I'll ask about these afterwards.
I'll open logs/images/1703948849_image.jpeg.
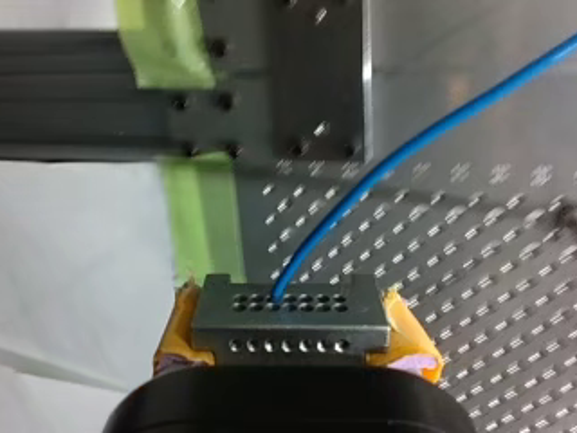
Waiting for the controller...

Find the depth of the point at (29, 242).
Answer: Close to 417 mm.
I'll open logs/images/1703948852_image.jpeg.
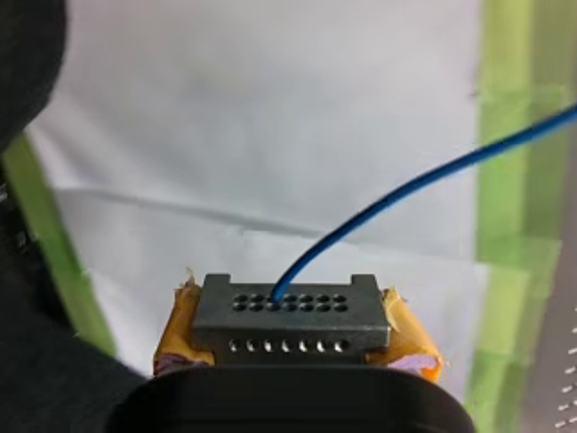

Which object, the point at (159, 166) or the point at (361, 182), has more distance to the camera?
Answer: The point at (159, 166) sits farther back.
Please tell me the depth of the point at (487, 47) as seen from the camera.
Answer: I'd estimate 315 mm.
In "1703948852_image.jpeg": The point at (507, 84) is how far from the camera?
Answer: 321 mm, roughly.
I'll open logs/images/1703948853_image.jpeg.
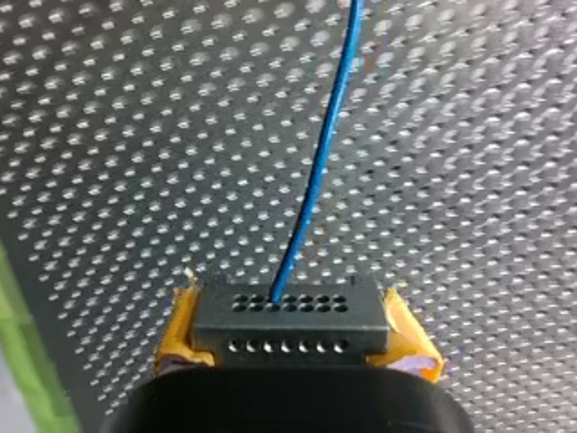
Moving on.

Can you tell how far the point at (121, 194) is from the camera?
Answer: Somewhere near 405 mm.
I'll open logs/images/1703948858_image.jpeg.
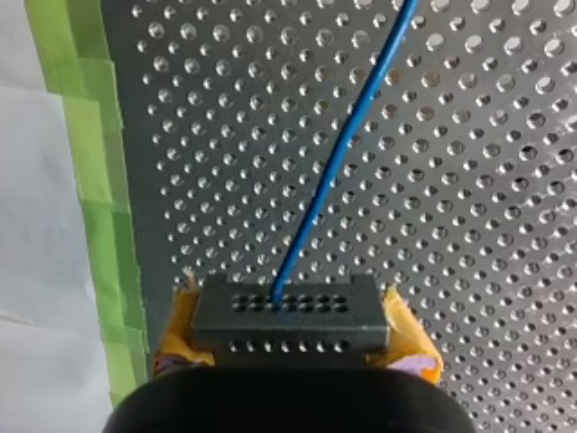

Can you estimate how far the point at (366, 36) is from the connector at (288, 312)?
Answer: Straight line: 227 mm.
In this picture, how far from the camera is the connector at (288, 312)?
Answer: Estimated at 115 mm.
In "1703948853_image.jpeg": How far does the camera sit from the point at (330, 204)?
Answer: 410 mm from the camera.
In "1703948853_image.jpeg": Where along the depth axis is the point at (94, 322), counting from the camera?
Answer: Estimated at 466 mm.
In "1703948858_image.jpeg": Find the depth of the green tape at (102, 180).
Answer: It's roughly 392 mm from the lens.
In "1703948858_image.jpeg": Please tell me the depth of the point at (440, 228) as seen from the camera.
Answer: The point at (440, 228) sits about 358 mm away.
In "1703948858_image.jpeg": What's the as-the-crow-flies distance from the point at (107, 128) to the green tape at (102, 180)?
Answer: Looks like 43 mm.
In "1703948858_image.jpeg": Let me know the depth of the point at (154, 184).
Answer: It's about 383 mm away.
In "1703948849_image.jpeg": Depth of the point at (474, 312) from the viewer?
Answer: Estimated at 328 mm.
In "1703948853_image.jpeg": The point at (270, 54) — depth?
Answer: That's 356 mm.
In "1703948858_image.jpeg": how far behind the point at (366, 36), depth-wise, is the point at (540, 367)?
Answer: It's 96 mm farther away.
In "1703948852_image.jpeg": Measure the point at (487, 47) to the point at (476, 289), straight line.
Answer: My estimate is 173 mm.
